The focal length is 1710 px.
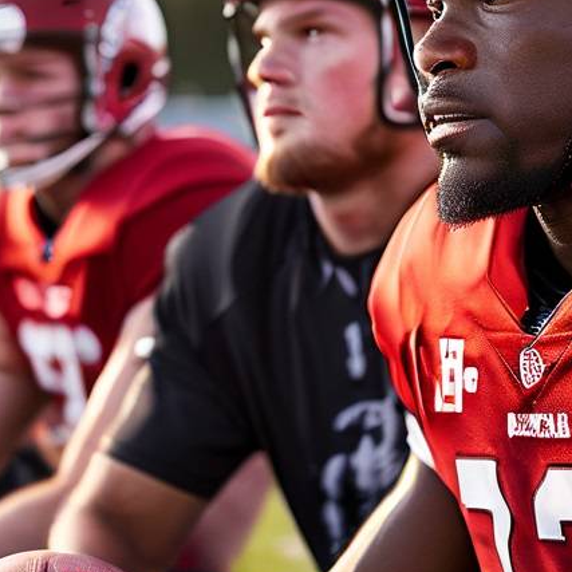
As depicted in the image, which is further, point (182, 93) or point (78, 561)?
point (182, 93)

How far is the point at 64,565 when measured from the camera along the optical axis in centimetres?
201

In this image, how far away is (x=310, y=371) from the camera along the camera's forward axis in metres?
2.92

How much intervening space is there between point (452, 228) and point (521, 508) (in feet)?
1.23

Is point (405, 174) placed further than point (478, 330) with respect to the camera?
Yes

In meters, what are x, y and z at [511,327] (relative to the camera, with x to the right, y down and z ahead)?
(0.25, 0.05, 1.94)

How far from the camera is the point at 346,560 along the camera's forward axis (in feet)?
7.20

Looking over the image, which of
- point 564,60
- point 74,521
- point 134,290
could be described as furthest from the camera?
point 134,290

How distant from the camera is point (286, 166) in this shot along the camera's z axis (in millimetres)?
2916

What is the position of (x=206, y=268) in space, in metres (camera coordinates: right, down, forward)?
(-0.14, -0.03, 3.07)

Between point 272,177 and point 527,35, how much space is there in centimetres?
107

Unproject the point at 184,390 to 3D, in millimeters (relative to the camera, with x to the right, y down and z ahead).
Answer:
(-175, 179, 2933)

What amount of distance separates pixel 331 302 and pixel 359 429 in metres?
0.22

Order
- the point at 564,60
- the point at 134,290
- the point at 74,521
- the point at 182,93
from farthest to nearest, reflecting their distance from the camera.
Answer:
1. the point at 182,93
2. the point at 134,290
3. the point at 74,521
4. the point at 564,60

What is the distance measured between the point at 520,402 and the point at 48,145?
86.6 inches

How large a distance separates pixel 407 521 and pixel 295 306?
0.86 m

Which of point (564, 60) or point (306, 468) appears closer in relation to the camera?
point (564, 60)

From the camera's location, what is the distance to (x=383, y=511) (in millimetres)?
2178

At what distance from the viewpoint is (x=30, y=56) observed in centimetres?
401

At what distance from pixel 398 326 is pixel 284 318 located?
2.65 ft

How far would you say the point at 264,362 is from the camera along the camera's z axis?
294 cm

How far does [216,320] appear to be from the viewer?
2978 millimetres

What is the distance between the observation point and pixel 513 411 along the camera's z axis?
1.92 metres
